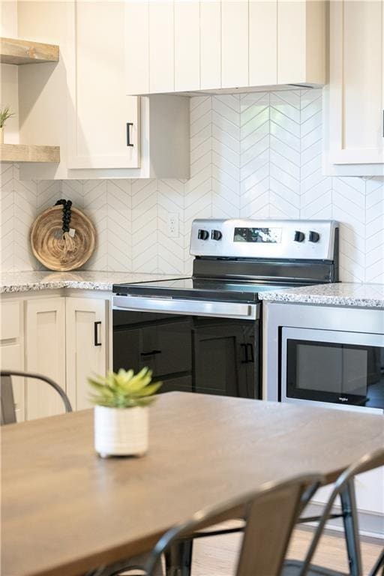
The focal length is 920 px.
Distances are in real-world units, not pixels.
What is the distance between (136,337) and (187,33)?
1.32 metres

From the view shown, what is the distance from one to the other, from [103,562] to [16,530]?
156mm

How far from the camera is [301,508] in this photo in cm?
149

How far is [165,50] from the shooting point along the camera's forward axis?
4.01m

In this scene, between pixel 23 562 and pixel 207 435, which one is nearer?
pixel 23 562

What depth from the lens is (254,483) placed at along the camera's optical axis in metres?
1.60

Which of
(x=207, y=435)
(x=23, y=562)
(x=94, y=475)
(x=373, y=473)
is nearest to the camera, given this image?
(x=23, y=562)

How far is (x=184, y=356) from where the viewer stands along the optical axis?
3.77 metres

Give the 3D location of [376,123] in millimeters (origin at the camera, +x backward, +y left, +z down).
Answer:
(-3525, -707, -629)

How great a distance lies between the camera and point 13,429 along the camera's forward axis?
79.6 inches

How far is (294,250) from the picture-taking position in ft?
13.2

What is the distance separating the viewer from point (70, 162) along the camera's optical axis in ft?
14.7

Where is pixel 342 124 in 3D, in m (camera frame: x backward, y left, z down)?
(-3.61, -0.59, -0.64)

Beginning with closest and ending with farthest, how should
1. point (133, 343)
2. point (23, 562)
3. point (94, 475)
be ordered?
1. point (23, 562)
2. point (94, 475)
3. point (133, 343)

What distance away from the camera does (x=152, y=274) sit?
4582 millimetres

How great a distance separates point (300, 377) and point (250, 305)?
13.1 inches

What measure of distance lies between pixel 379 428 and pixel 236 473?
1.70 ft

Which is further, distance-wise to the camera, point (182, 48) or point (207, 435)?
point (182, 48)

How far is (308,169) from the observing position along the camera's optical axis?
13.3 ft

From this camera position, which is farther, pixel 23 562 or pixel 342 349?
pixel 342 349

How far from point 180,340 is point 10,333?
30.3 inches

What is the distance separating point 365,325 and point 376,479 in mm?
565

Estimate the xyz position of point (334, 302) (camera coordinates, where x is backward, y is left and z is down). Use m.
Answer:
(-3.37, -0.52, 0.05)
